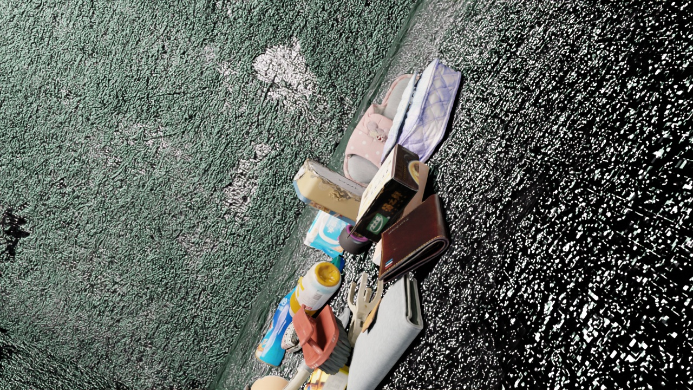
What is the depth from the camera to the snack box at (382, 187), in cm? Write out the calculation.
Opposite edges: (415, 153), (360, 235)
Physical span parallel to the image plane ~ 14.5 cm
Apparent span = sqrt((415 - 360)**2 + (235 - 153)**2) = 99 px
Focal length ~ 500 px
Depth = focal length * physical span / apparent span = 500 * 14.5 / 99 = 73.2 cm
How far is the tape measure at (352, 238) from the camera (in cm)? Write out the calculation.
Opposite edges: (340, 231), (364, 251)
Physical span parallel to the image plane ~ 5.6 cm
Apparent span = sqrt((364 - 340)**2 + (251 - 231)**2) = 31 px
Depth = focal length * physical span / apparent span = 500 * 5.6 / 31 = 90.3 cm
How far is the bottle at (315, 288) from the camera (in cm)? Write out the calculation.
Opposite edges: (335, 265), (290, 315)
Physical span parallel to the image plane ~ 14.0 cm
Apparent span = sqrt((335 - 290)**2 + (315 - 265)**2) = 67 px
Depth = focal length * physical span / apparent span = 500 * 14.0 / 67 = 104.5 cm
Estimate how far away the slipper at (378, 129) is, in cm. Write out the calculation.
Opposite edges: (404, 74), (361, 185)
Physical span parallel to the image plane ~ 24.0 cm
Apparent span = sqrt((404 - 361)**2 + (185 - 74)**2) = 119 px
Depth = focal length * physical span / apparent span = 500 * 24.0 / 119 = 100.8 cm
